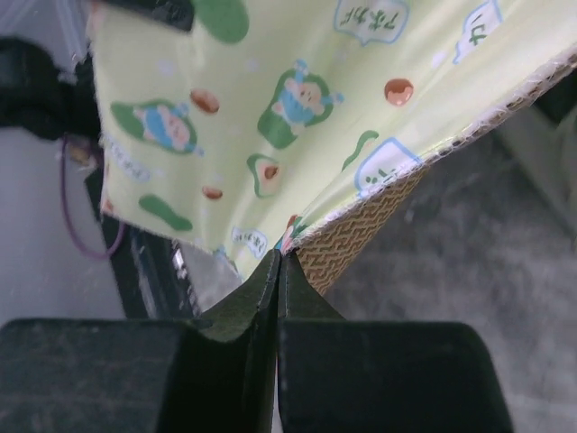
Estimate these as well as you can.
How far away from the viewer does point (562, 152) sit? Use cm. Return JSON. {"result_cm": 24.3}
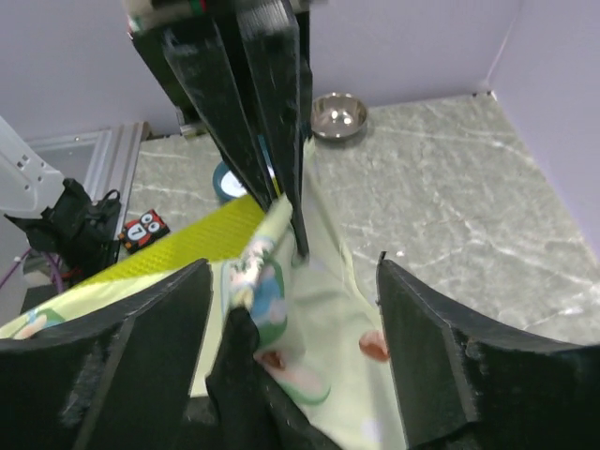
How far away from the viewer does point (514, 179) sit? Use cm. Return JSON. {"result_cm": 60.8}
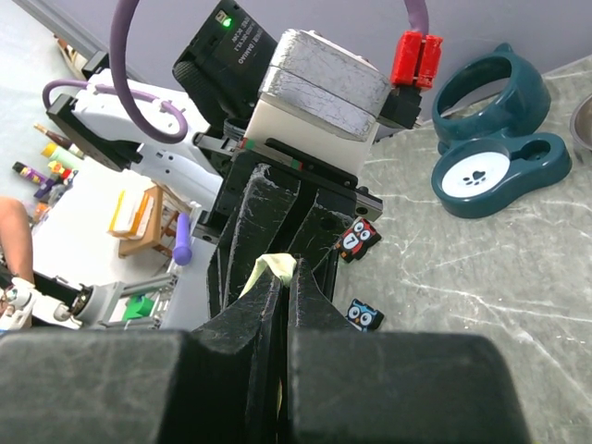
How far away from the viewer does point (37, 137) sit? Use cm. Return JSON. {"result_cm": 233.3}
